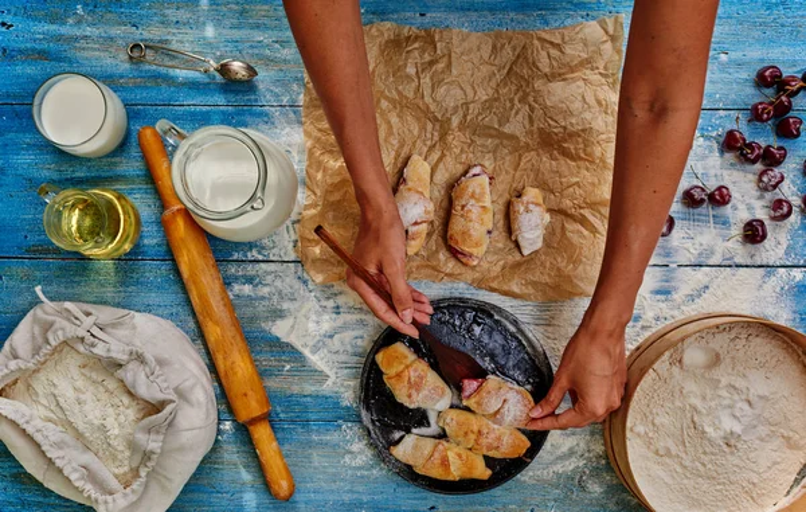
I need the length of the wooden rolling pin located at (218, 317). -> ~402 mm.
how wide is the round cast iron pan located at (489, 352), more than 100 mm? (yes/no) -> Yes.
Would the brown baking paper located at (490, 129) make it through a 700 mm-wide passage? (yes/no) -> Yes.
